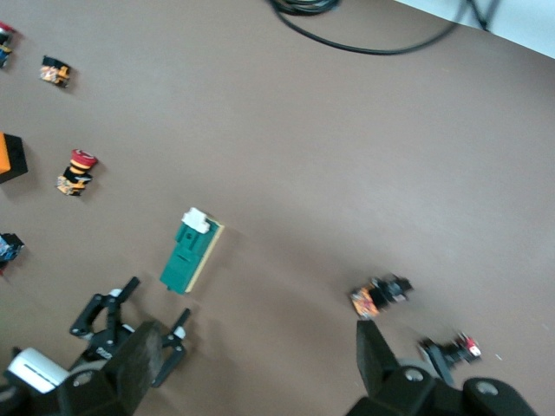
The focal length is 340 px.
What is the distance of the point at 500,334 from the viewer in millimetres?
417

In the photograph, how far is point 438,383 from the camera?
0.342 feet

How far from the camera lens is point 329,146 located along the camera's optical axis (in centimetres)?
48.0

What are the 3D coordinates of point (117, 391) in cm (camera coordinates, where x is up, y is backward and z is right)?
(-6.2, -11.3, -5.5)

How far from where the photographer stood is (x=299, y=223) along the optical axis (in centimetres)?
48.7

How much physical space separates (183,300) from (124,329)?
94 mm

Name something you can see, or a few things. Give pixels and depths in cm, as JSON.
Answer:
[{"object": "load switch", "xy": [188, 255], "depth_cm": 49.3}]

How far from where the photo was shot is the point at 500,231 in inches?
16.59

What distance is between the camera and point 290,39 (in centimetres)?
49.9

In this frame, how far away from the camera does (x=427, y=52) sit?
451 millimetres

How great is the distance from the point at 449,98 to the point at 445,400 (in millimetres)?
437

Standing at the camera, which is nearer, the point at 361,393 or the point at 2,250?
the point at 361,393

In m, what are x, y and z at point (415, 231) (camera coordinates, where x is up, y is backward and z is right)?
(-0.030, -0.447, 0.182)

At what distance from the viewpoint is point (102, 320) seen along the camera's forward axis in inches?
22.12

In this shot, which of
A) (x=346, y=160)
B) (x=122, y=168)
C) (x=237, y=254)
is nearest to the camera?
(x=346, y=160)

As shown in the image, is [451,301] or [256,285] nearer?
[451,301]

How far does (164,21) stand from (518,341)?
0.701 m

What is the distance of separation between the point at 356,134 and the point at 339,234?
0.142 m
